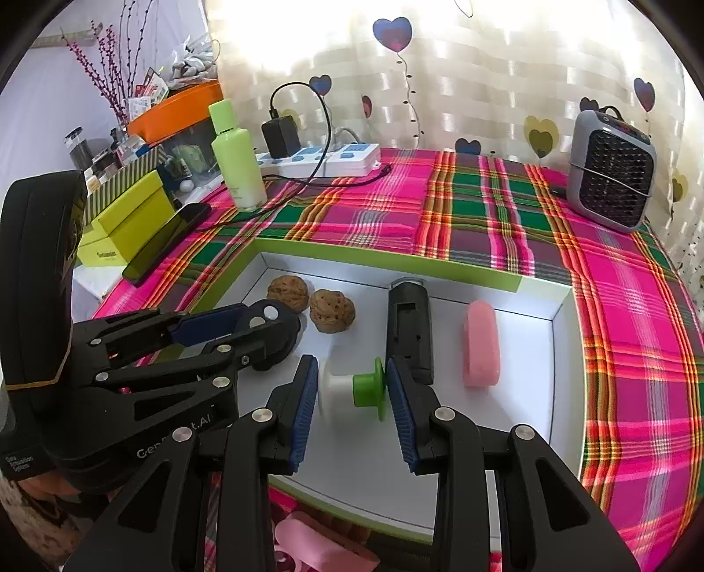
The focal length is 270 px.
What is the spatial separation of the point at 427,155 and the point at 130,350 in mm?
433

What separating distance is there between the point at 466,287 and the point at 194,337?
173 millimetres

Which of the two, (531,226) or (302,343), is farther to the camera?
(531,226)

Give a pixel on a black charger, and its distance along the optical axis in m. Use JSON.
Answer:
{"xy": [281, 138], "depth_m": 0.359}

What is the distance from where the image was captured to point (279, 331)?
0.510ft

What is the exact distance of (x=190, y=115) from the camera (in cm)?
36.4

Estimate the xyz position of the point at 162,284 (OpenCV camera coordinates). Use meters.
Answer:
(-0.218, -0.013, 0.261)

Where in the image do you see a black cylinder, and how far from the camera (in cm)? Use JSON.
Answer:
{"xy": [408, 326], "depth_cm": 14.8}

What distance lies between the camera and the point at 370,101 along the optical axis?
381mm

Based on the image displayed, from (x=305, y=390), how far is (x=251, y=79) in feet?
1.959

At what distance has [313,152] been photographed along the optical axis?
0.380 meters

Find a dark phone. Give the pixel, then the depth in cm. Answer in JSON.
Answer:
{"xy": [167, 242], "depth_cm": 29.9}

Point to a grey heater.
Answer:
(612, 172)

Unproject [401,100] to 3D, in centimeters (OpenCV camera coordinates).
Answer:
(8.5, -32.2, 35.9)

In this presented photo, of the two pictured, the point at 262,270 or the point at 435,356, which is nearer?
the point at 435,356

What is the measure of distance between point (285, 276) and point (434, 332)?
0.108 meters

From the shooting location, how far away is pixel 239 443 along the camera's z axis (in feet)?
0.207

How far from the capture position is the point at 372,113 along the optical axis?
1.298ft

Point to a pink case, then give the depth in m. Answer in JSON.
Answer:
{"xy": [482, 350], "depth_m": 0.128}

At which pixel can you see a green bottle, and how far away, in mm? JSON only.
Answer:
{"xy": [236, 156], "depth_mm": 274}

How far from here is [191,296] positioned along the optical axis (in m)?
0.235

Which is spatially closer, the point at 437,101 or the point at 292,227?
the point at 292,227

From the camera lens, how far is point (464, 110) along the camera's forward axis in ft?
1.085
